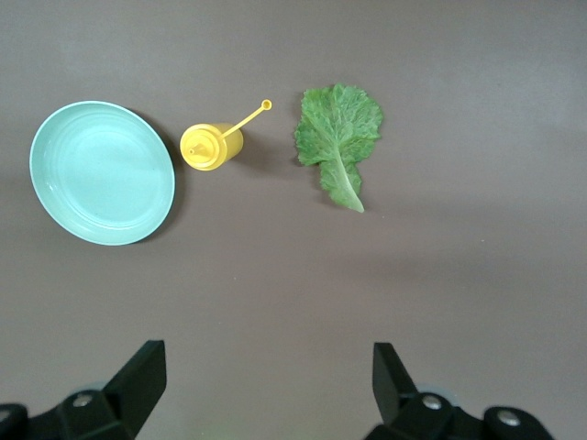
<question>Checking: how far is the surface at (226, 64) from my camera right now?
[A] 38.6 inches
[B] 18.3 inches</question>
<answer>B</answer>
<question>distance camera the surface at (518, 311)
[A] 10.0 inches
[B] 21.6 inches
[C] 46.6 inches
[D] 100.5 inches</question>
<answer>B</answer>
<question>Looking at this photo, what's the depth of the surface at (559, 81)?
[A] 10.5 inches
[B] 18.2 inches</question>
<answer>B</answer>
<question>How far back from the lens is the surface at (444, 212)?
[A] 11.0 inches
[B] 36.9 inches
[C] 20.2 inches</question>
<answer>C</answer>
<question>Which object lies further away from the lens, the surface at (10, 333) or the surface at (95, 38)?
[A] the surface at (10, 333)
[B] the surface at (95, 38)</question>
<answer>A</answer>
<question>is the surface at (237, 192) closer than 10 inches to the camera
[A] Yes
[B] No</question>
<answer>B</answer>
